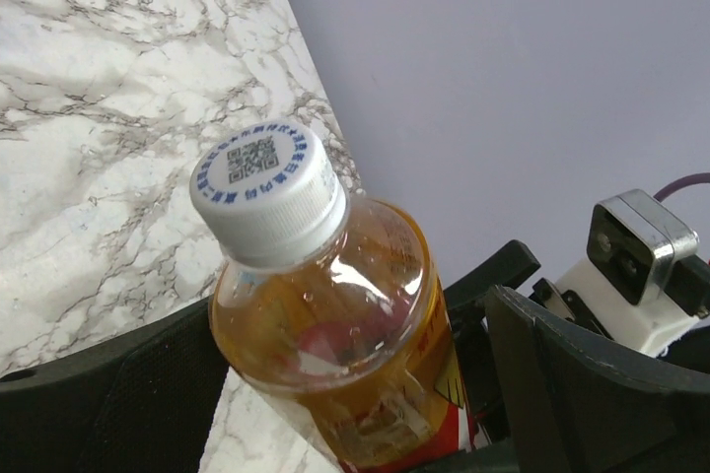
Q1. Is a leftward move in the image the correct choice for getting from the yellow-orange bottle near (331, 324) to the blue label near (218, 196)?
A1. yes

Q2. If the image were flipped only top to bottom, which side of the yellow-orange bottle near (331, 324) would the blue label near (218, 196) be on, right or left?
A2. left

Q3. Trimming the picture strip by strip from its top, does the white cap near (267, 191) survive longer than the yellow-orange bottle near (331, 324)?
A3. no

